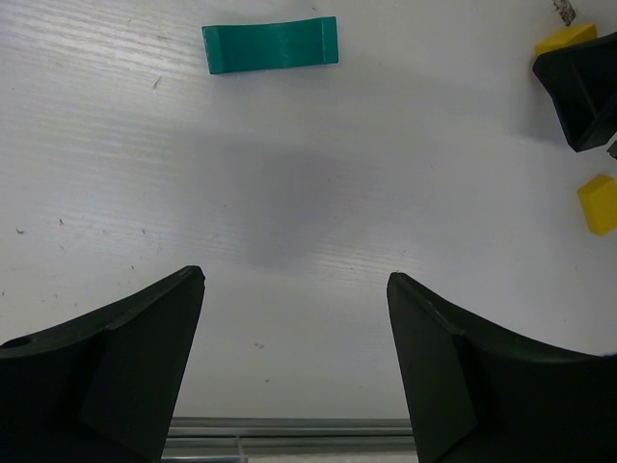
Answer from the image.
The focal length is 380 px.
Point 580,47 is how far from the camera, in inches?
approximately 8.7 in

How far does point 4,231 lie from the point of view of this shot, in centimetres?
approximately 24.2 cm

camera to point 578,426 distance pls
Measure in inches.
approximately 1.9 in

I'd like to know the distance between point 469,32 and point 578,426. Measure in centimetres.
approximately 27.1 cm

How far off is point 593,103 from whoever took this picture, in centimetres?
approximately 22.1 cm

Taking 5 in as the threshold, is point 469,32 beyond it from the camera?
yes

